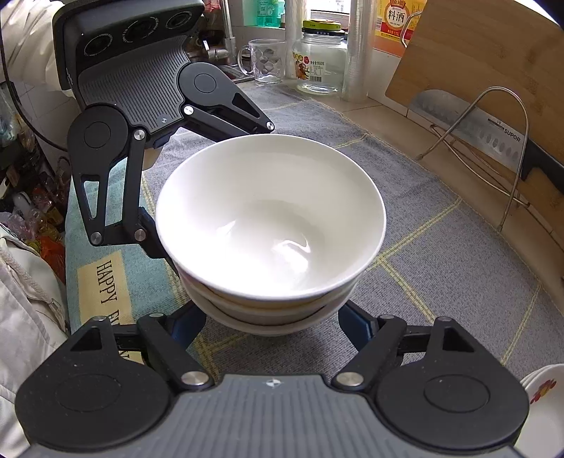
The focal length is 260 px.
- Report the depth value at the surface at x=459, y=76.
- Depth: 8.6 inches.
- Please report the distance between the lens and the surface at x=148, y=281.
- The camera is 7.9 inches from the surface at x=148, y=281.
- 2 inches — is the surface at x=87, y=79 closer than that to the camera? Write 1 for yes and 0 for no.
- 0
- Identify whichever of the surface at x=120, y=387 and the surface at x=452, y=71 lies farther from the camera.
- The surface at x=452, y=71 is farther.
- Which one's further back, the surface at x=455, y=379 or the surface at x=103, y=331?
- The surface at x=103, y=331 lies farther out.
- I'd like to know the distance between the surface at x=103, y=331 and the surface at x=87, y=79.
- Somewhere around 5.9 inches.
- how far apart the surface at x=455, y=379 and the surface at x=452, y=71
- About 14.2 inches apart.
